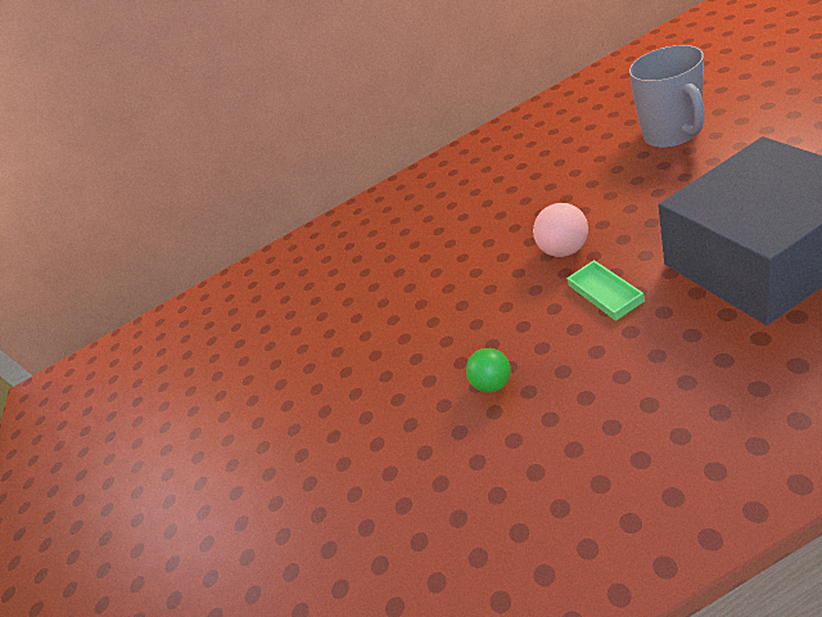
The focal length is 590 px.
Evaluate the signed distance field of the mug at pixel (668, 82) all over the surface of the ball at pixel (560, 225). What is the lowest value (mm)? 160 millimetres
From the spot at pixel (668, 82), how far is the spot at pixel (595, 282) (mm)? 240 millimetres
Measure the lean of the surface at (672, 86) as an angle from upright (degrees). 1 deg
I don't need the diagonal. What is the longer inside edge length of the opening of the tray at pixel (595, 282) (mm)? 65 millimetres
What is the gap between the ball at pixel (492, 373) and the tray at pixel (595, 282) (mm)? 105 millimetres
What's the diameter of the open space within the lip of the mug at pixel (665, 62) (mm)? 73 millimetres
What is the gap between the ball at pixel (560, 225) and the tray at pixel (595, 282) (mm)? 21 millimetres
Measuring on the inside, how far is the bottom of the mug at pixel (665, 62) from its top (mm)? 83 millimetres
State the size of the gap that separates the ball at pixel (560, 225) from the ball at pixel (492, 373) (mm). 135 millimetres
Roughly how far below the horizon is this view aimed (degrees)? 40 deg
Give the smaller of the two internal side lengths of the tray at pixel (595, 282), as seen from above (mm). 30 millimetres
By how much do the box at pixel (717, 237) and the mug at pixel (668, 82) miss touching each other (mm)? 104 millimetres
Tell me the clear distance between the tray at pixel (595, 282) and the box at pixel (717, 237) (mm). 44 millimetres
